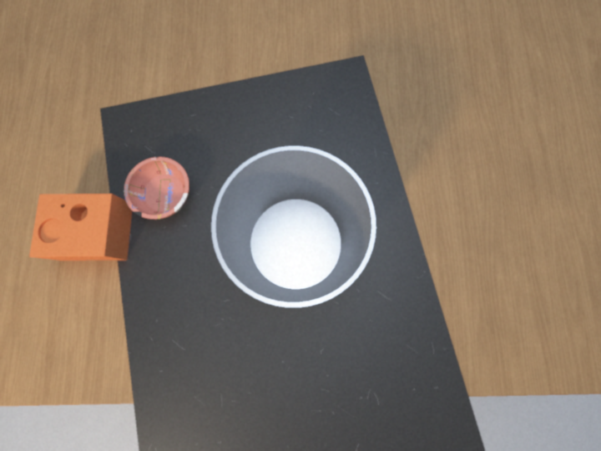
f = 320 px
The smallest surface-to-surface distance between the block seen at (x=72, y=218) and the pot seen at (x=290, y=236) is 154 millimeters.
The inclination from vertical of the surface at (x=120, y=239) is 0°.
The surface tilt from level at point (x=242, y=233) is 80°.
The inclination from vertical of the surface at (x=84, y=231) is 90°.
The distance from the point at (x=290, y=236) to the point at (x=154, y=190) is 201 millimeters.
